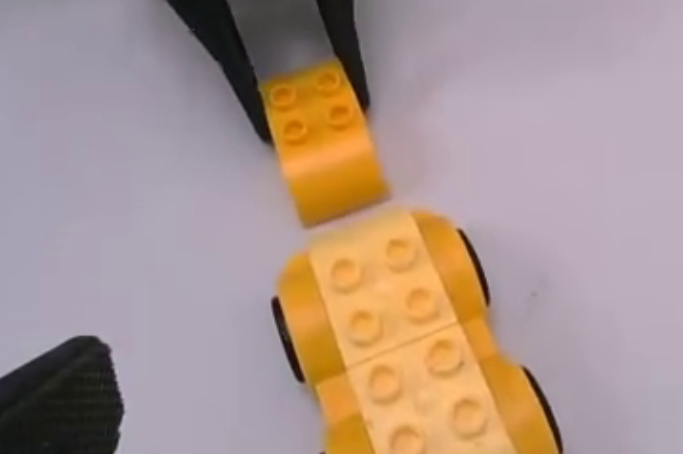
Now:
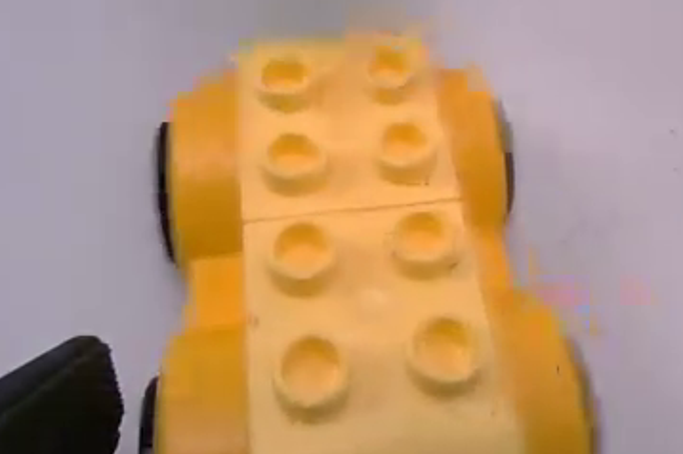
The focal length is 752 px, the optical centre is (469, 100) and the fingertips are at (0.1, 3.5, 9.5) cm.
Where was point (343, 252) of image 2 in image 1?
[403, 375]
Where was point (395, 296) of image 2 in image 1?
[436, 392]
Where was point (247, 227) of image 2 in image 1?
[349, 371]
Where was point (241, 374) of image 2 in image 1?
[370, 451]
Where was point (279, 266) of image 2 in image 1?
[373, 392]
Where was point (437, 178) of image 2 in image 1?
[442, 312]
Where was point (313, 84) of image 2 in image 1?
[361, 273]
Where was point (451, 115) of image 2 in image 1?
[437, 258]
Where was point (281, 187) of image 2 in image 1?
[360, 344]
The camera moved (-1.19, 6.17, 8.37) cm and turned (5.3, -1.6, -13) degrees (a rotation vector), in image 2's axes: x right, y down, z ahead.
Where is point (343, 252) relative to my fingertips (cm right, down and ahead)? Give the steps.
Same point in image 1: (403, 375)
Lens distortion: small
Without the rotation = (403, 375) rotated by (-5.3, 1.6, 13) degrees = (352, 435)
Disparity in y = 435 - 252 = 183 px
Pixels from centre = 435 - 100 = 335 px
Depth = (focal length * move down - pixels from centre * move ahead) / disparity = (752 * 6.17 - 335 * 8.37) / 183 = (4639.84 - 2803.95) / 183 = 1835.89 / 183 = 10.0 cm
Right of the camera = (x - centre x) * depth / focal length = (343 - 469) * 10.0 / 752 = -1.7 cm
Down from the camera = (y - centre y) * depth / focal length = (252 - 100) * 10.0 / 752 = 2.0 cm
From the fingertips = (right, down, depth) - fingertips = (-1.7, 2.0, 10.0) - (0.1, 3.5, 9.5) = (-1.8, -1.5, 0.5) cm
Between the fingers? maybe
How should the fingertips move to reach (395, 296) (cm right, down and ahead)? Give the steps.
Same point in image 1: (436, 392)
Lens distortion: small
Without the rotation = (436, 392) rotated by (-5.3, 1.6, 13) degrees = (381, 461)
Disparity in y = 461 - 296 = 165 px
Pixels from centre = 461 - 100 = 361 px
Depth = (focal length * move down - pixels from centre * move ahead) / disparity = (752 * 6.17 - 361 * 8.37) / 165 = (4639.84 - 3021.57) / 165 = 1618.27 / 165 = 9.8 cm
Right of the camera = (x - centre x) * depth / focal length = (395 - 469) * 9.8 / 752 = -1.0 cm
Down from the camera = (y - centre y) * depth / focal length = (296 - 100) * 9.8 / 752 = 2.6 cm
From the fingertips = (right, down, depth) - fingertips = (-1.0, 2.6, 9.8) - (0.1, 3.5, 9.5) = (-1.1, -0.9, 0.3) cm
Between the fingers? maybe
